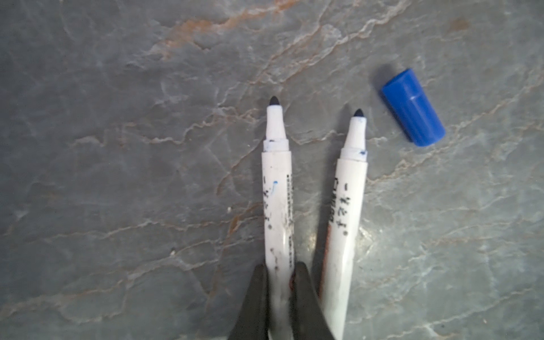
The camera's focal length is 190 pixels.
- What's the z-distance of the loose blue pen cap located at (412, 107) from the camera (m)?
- 0.088 m
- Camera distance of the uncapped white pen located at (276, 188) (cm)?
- 8.4 cm
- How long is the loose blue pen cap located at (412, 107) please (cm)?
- 3.5 cm
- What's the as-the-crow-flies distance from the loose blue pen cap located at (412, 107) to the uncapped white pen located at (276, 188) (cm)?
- 7.2 cm
